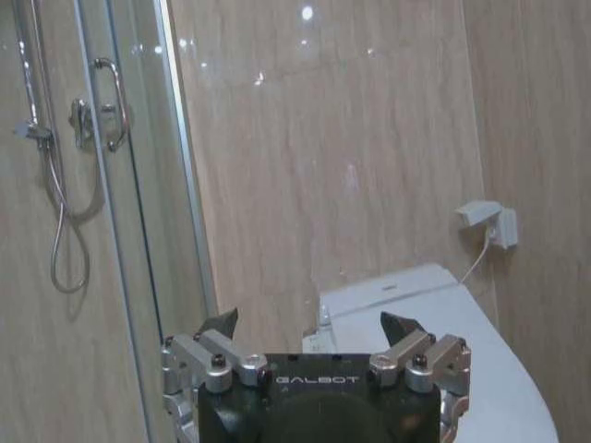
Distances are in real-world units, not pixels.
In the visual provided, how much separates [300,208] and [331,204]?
121 millimetres

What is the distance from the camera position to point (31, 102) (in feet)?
3.720

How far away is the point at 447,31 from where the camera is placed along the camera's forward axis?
1.138m

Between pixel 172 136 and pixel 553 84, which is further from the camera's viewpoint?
pixel 172 136

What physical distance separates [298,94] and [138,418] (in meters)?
1.100

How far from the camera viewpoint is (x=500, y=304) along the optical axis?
114.5 cm

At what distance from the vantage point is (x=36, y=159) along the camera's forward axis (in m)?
1.154

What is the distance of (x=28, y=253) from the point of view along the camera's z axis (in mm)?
1160

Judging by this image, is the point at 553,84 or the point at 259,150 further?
the point at 259,150

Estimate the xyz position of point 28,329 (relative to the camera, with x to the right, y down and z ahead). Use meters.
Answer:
(-1.036, 0.302, 1.158)

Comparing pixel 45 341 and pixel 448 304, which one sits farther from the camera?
pixel 45 341

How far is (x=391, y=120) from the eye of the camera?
1.146m

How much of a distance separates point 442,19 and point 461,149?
0.376 m

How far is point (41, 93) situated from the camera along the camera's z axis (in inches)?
44.95

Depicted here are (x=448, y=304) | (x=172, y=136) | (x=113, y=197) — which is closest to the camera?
(x=113, y=197)

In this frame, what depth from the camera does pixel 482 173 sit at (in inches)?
45.44

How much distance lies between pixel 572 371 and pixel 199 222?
1254mm

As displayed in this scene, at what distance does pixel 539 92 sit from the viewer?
86.0 cm

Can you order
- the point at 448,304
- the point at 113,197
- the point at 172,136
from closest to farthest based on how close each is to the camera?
1. the point at 113,197
2. the point at 448,304
3. the point at 172,136

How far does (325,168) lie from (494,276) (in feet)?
2.391

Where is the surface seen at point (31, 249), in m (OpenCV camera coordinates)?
(-1.024, 0.069, 1.160)

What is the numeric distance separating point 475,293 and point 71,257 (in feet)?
5.141

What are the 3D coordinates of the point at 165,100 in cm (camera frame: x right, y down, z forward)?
(-47.5, -34.1, 108.5)
